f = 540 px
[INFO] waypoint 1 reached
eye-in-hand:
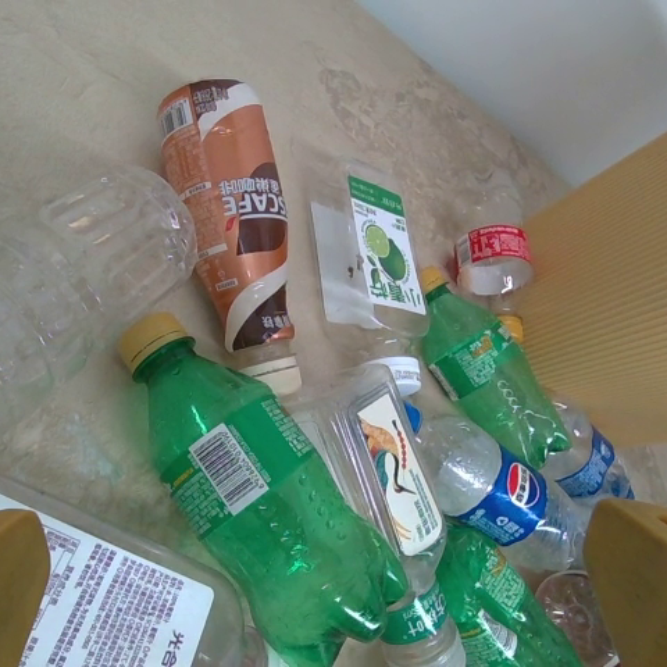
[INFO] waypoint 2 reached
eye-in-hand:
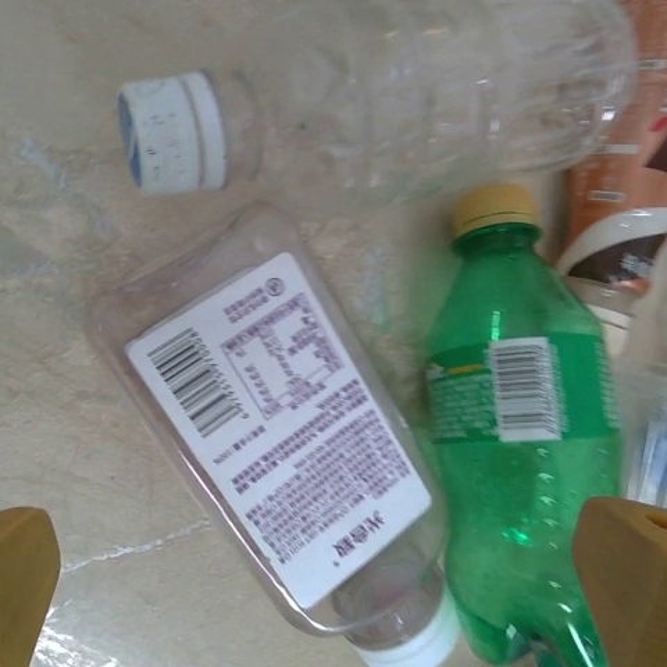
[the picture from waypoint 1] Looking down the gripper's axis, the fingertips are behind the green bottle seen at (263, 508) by 8.4 cm.
